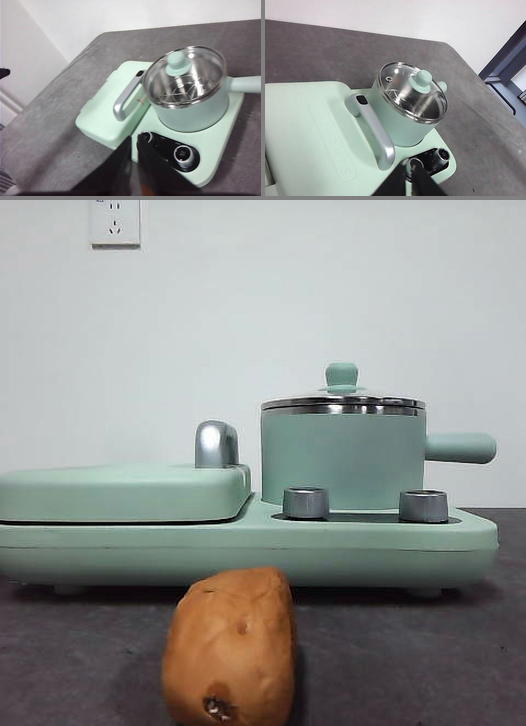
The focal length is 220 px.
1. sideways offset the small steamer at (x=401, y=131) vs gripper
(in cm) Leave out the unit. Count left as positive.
+1.5
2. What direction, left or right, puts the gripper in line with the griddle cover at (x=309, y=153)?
left
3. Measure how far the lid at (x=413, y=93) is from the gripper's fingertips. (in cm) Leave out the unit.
31.8
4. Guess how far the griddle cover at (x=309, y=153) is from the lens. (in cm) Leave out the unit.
30.9
